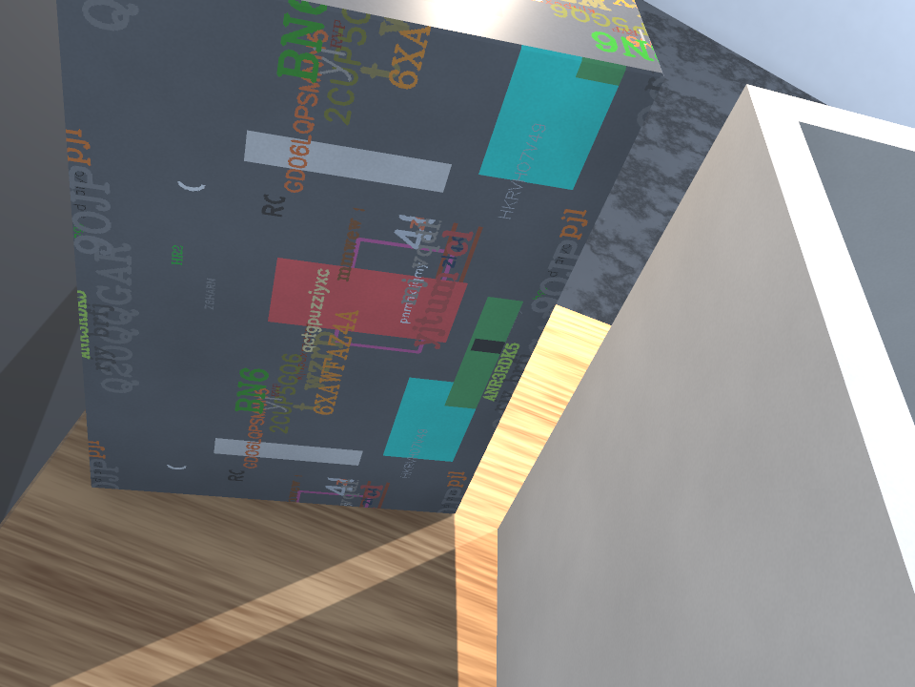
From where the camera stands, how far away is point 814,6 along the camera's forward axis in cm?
254.2

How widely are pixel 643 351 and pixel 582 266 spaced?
5.403 feet

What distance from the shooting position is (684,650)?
7.84 inches

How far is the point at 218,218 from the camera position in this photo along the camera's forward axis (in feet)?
0.83

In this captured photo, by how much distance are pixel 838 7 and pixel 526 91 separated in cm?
264.8

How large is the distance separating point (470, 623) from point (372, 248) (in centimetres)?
16.4

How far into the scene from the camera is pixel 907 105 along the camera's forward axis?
8.323ft

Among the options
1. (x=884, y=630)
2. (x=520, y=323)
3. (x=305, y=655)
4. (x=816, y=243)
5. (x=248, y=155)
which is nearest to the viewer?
(x=884, y=630)

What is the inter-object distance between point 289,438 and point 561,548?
0.354 ft

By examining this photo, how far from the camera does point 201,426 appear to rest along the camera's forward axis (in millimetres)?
325

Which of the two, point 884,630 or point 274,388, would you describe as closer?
point 884,630

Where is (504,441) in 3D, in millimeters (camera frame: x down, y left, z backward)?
(45, -22, -416)

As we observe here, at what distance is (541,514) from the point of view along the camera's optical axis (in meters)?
0.33

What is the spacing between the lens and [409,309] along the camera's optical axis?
0.29m

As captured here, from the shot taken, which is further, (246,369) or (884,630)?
(246,369)

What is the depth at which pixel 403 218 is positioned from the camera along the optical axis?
10.18 inches

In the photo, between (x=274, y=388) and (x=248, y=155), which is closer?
(x=248, y=155)

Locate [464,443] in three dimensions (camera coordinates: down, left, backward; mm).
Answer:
(38, -3, -344)

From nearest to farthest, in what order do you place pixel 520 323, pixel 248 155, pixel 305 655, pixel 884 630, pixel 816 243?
1. pixel 884 630
2. pixel 816 243
3. pixel 248 155
4. pixel 520 323
5. pixel 305 655

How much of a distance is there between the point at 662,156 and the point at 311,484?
6.689 ft

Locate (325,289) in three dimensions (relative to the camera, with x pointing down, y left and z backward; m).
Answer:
(-0.016, 0.040, -0.278)

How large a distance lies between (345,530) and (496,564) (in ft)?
0.21

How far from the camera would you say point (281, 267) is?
270 millimetres
